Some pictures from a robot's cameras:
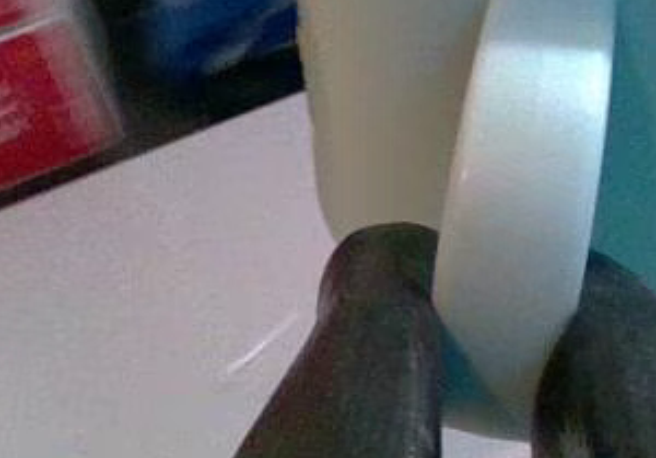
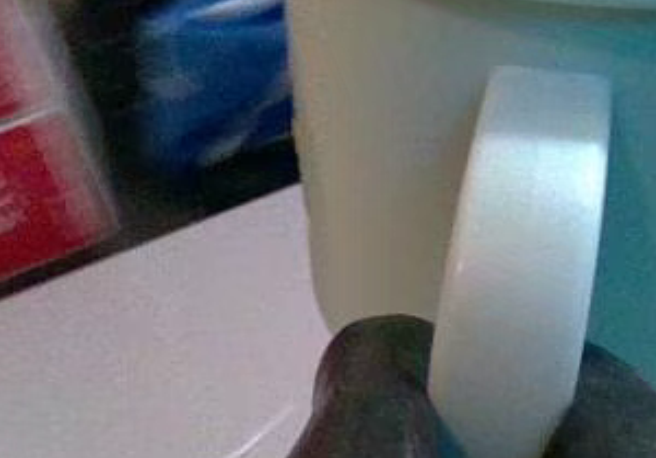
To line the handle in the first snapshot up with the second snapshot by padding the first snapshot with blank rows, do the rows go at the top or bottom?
Top
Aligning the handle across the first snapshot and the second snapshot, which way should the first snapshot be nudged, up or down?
Down
